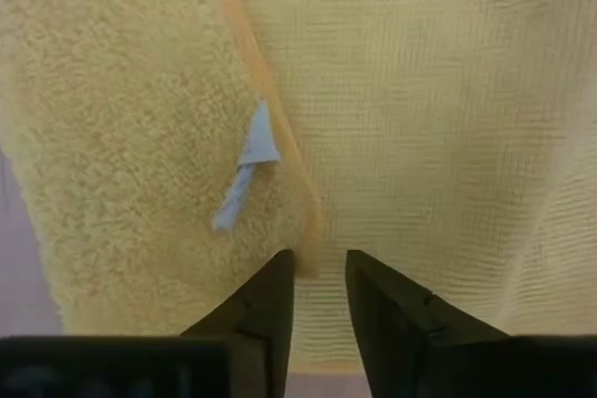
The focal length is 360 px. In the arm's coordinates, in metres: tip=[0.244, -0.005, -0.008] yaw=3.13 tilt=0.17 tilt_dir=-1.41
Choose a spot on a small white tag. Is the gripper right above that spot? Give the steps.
Small white tag: pixel (245, 166)
Spot straight below the gripper: (318, 255)
Offset right in the image ≈ -0.023 m
Offset up in the image ≈ 0.029 m
Image right, in the arm's axes = (cos(yaw), sin(yaw)) = (cos(3.13), sin(3.13)) = (-1.000, 0.012)
Image up, in the arm's axes = (-sin(yaw), cos(yaw)) = (-0.012, -1.000)
Move = offset right * image right + offset up * image up = -0.023 * (-1.000, 0.012) + 0.029 * (-0.012, -1.000) = (0.023, -0.029) m
Target = tip + move = (0.244, -0.005) + (0.023, -0.029) = (0.267, -0.034) m
Distance to move = sqrt(0.023^2 + (-0.029)^2) = 0.037 m
Lined up (within 0.02 m)? 0.037 >= 0.02, so no
